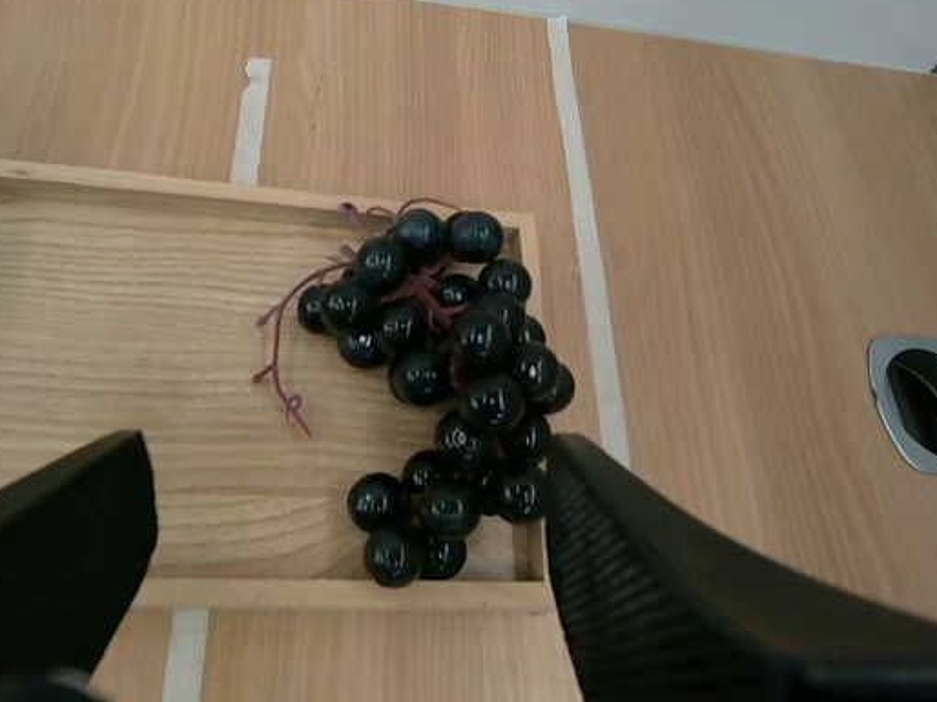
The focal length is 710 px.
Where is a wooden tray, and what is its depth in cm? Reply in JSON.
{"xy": [33, 310], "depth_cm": 26.8}
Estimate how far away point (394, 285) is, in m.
0.263
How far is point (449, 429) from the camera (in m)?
0.237
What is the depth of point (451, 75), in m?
0.374
